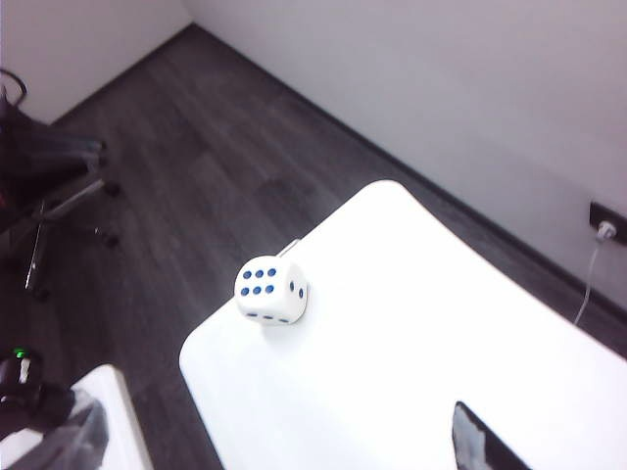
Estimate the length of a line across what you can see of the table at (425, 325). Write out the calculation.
True span ~ 53.8 cm
Endpoints: (201, 325), (572, 325)
Span in pixels = 572 - 201 = 371 px
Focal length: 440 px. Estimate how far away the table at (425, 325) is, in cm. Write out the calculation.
Distance = focal length * true span / span in pixels = 440 * 53.8 / 371 = 63.8 cm
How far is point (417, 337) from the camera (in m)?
0.590
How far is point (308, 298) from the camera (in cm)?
69.2
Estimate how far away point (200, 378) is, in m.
0.681
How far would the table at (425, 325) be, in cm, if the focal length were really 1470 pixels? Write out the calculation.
Distance = focal length * true span / span in pixels = 1470 * 53.8 / 371 = 213.2 cm
